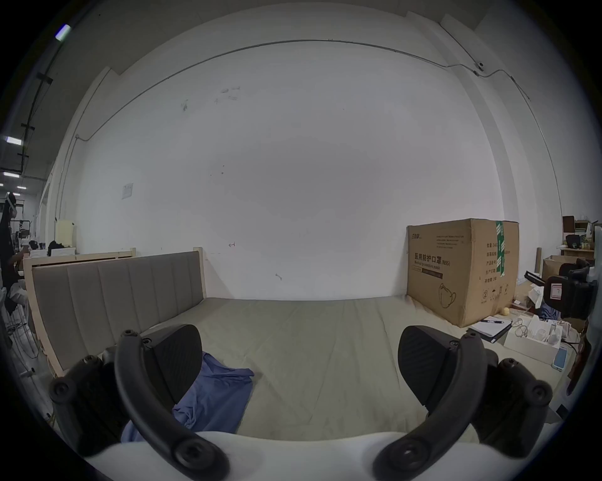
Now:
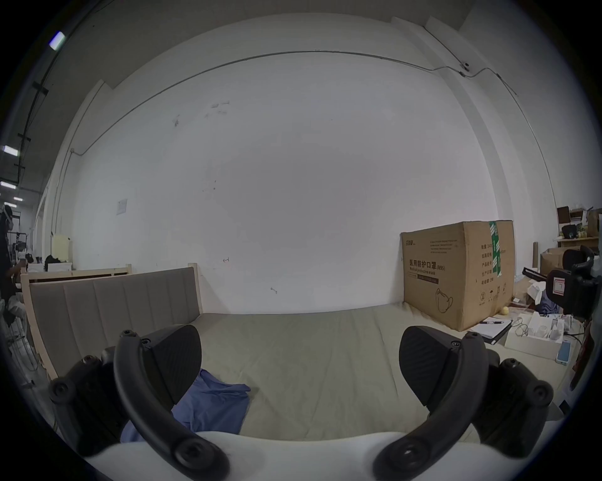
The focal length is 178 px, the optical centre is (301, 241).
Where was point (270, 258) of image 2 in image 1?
[276, 244]
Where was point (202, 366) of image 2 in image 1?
[205, 350]
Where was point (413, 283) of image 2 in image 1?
[417, 277]
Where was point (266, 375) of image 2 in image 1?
[270, 361]
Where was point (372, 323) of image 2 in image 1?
[375, 313]
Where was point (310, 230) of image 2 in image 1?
[317, 218]
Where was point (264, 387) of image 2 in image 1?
[268, 372]
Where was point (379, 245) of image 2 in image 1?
[385, 237]
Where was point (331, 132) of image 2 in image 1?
[342, 122]
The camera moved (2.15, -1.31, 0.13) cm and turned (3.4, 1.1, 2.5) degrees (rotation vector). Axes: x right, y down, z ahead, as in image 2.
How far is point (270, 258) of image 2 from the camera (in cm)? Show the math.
Same point in image 1: (276, 244)
Lens distortion: small
Without the rotation = (276, 244) rotated by (-3.4, -1.1, -2.5) degrees = (273, 256)
Parallax in x = 273 − 270 = 3 px, too small to triangulate
Estimated depth ≈ 114.1 cm
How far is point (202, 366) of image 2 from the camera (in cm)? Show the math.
Same point in image 1: (205, 350)
Lens distortion: too large to triangulate
Estimated depth ≈ 49.3 cm
